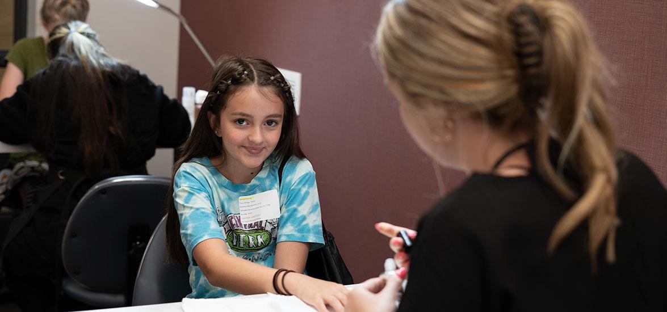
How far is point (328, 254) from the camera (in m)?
1.65
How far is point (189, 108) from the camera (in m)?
3.50
